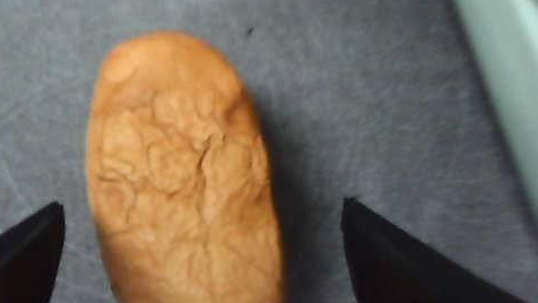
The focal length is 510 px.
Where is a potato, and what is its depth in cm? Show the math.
Position in the image: (176, 159)
Endpoints: (93, 215), (269, 187)
Size in the image = √((269 − 93)² + (215 − 187)²) = 178 px
True size ≈ 4.7 cm
Depth = focal length × true size ÷ size in the image = 510 × 4.7 ÷ 178 = 13.5 cm
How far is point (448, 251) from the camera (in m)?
0.16
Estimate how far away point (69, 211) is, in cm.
17.3
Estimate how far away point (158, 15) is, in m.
0.20
